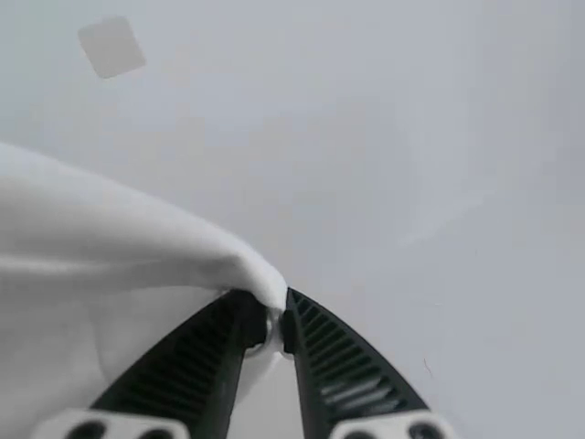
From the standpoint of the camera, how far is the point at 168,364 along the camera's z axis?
3.57 inches

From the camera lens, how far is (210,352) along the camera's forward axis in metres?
0.096

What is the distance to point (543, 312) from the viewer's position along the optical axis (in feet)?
1.161

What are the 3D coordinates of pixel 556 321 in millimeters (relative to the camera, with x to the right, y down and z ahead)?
(216, 86, 351)

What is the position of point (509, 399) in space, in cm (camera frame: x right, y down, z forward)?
(17.6, 15.1, 34.9)

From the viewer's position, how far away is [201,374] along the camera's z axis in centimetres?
9.0

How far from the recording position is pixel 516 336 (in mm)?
355

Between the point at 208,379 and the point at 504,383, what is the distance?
0.342 m

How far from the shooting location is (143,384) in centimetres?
8.5

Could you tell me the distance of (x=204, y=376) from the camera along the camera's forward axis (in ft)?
0.294

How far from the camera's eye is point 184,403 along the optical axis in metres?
0.082

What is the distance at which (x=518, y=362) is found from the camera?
0.352 metres

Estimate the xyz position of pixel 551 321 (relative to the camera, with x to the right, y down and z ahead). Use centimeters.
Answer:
(21.3, 8.6, 35.2)
